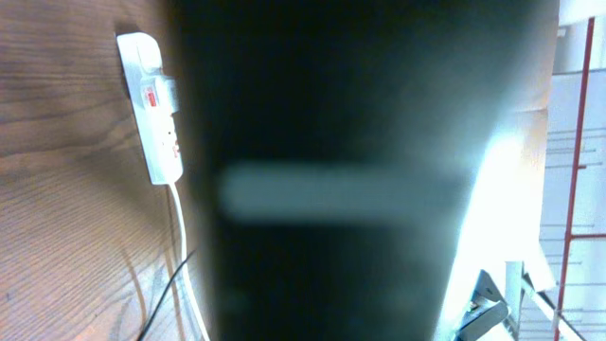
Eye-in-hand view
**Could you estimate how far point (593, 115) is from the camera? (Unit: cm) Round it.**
241

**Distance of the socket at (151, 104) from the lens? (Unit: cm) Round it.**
39

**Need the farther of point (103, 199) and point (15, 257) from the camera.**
point (103, 199)

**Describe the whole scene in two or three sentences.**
A large, dark, blurry object with a paler grey band fills the middle of the view, very close to the camera. On the left, a white power strip with a white cable lies on a brown wood-grain surface. On the right are a bright white area and a pale surface with a grid of lines.

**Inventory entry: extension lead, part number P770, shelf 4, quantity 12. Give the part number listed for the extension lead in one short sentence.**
The part number is P770.

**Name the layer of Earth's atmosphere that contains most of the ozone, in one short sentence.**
Most of the ozone is in the stratosphere.

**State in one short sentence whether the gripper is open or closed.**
It can't be determined, because no gripper fingers can be made out clearly in this view.

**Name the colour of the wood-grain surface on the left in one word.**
Brown

